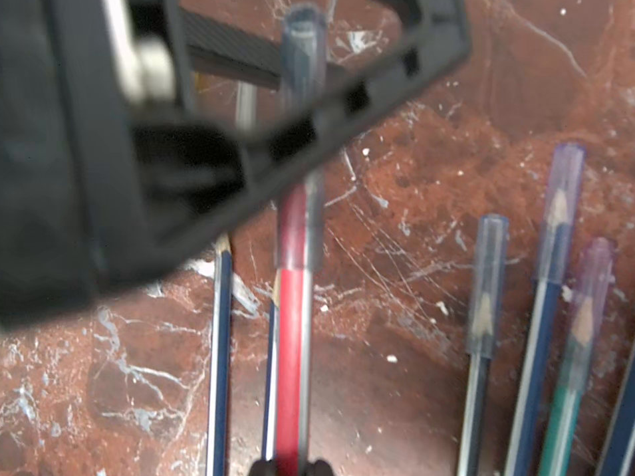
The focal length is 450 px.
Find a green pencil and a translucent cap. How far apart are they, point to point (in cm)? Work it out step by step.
Green pencil: at (596, 263), depth ≈ 14.7 cm
Translucent cap: at (569, 155), depth ≈ 15.5 cm
Gap in the image plane ≈ 3.4 cm
Depth gap = 15.5 − 14.7 = 0.8 cm
Distance = √(gap in the image plane² + depth gap²) = √(3.4² + 0.8²) = 3.5 cm
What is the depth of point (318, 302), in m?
0.178
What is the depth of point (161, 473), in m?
0.183
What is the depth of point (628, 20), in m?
0.164
